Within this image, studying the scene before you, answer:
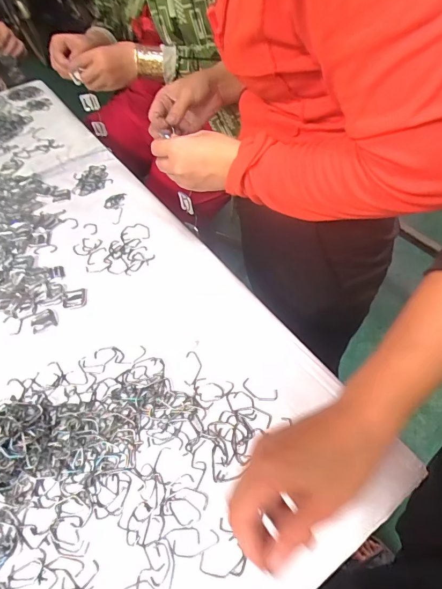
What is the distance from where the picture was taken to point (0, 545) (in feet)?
1.169

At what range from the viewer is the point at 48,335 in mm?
503

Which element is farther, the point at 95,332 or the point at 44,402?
the point at 95,332

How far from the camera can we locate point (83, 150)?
78.1 centimetres

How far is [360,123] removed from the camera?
1.008 ft

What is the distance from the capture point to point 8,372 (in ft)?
1.544

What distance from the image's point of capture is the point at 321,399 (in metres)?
0.411

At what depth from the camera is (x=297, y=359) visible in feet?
1.461

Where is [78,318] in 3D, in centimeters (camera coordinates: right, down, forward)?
(-18.7, 3.2, 51.4)

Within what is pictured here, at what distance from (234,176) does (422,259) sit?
4.214 feet

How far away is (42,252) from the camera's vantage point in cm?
60.0

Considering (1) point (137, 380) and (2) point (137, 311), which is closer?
(1) point (137, 380)

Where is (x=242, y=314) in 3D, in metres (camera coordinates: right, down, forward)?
(0.027, 0.025, 0.500)

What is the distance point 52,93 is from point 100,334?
77.3 cm

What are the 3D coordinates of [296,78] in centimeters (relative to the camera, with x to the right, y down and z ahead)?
(7.1, -20.4, 36.5)

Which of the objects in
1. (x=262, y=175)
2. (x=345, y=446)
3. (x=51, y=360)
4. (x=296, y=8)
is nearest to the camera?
(x=345, y=446)

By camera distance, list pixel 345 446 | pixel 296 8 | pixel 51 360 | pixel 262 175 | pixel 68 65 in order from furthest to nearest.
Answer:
pixel 68 65
pixel 51 360
pixel 262 175
pixel 296 8
pixel 345 446

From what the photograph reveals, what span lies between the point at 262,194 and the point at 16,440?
1.180ft

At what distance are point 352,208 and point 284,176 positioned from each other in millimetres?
77

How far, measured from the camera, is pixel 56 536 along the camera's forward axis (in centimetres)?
35.9

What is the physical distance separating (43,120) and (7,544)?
2.693ft

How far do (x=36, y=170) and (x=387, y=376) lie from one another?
73.6 cm

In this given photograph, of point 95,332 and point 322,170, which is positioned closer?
point 322,170
